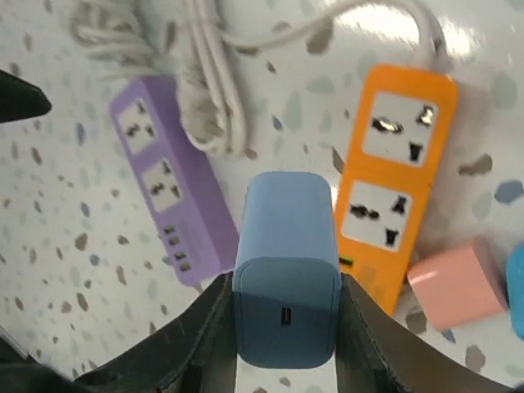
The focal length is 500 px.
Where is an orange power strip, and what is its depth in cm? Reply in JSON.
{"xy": [389, 185], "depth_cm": 27.1}
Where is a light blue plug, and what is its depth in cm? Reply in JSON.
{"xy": [285, 259], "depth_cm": 12.0}
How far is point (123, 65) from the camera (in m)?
0.384
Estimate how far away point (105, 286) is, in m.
0.490
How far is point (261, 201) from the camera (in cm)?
14.0
